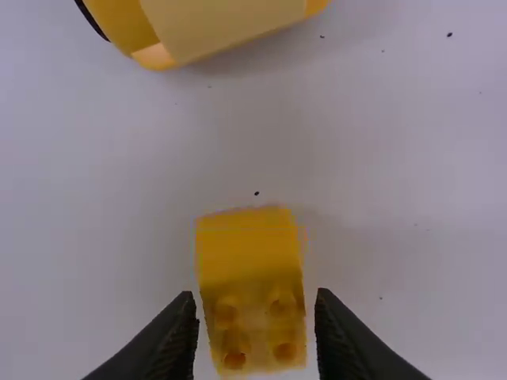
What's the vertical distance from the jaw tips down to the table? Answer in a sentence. The drop is 0.022 m.
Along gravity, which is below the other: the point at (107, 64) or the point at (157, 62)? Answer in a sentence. It's the point at (107, 64).
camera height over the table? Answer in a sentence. The camera is at 0.100 m.
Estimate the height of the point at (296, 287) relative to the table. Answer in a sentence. Its height is 0.028 m.
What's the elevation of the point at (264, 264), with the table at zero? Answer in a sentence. Its height is 0.026 m.
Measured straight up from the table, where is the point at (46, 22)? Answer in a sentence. Its height is 0.000 m.
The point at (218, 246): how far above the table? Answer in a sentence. It's 0.020 m up.
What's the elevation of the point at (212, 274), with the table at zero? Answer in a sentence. Its height is 0.025 m.
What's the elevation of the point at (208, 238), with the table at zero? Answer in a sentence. Its height is 0.016 m.
